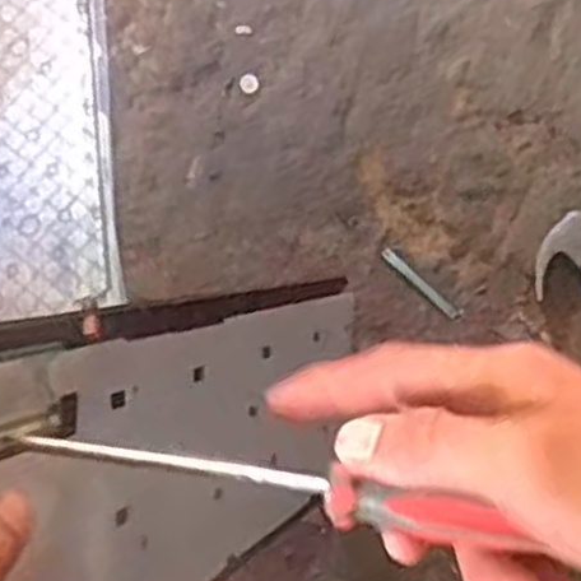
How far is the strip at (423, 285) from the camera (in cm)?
76.9
